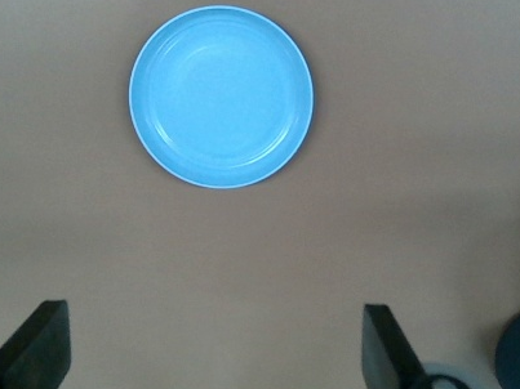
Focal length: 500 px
(1) From the wrist camera, does the blue plate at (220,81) show up left or right of the gripper?
[a] left
[b] right
Solution: [a] left
(2) After going 90 centimeters forward, am I still short of the blue plate?
[a] Yes
[b] No
Solution: [b] No
